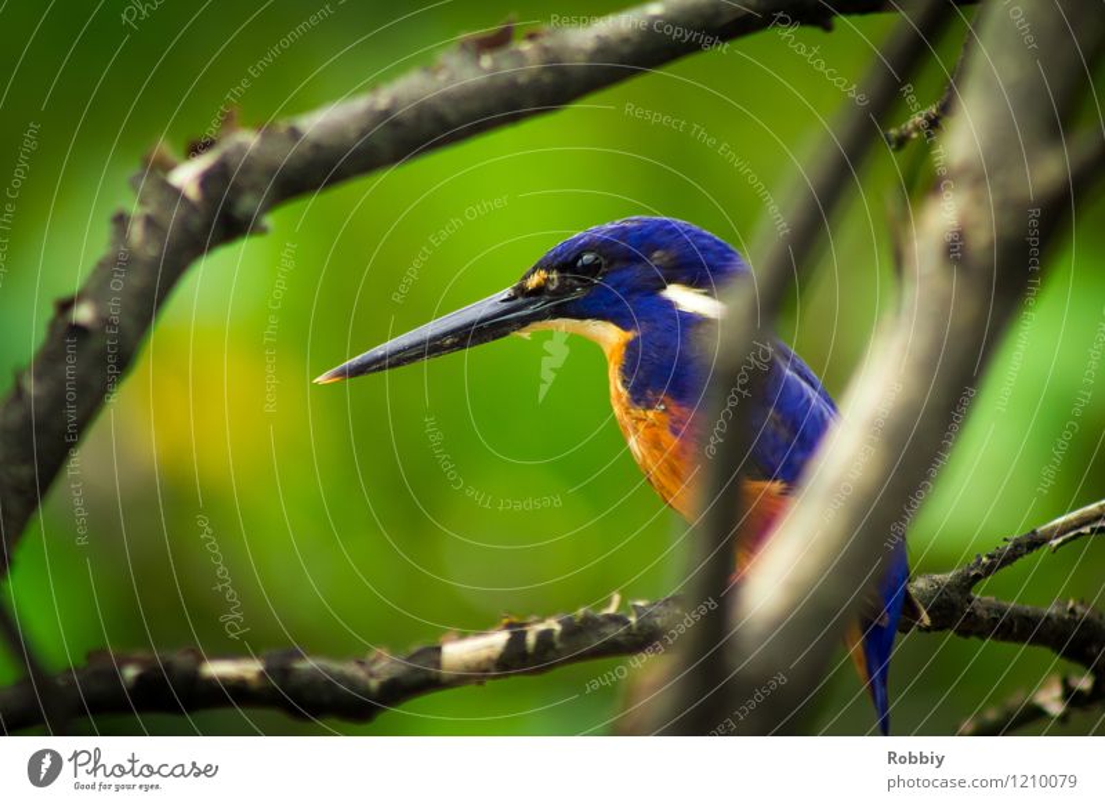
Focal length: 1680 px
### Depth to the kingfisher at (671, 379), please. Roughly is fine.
11 in.

